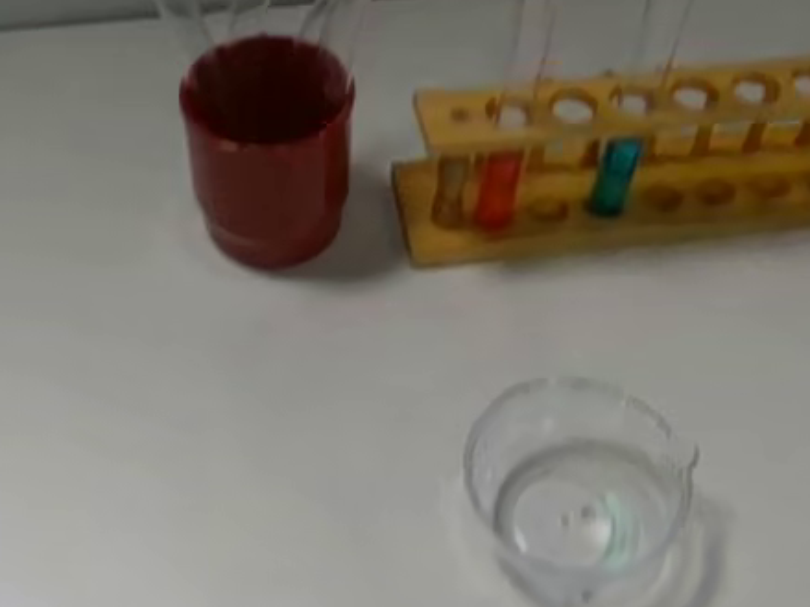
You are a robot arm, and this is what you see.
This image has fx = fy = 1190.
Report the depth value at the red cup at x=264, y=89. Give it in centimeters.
Approximately 58.3 centimeters.
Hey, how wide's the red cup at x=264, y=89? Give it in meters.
Roughly 0.072 meters.
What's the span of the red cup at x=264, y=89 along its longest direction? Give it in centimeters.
Estimated 11.3 centimeters.
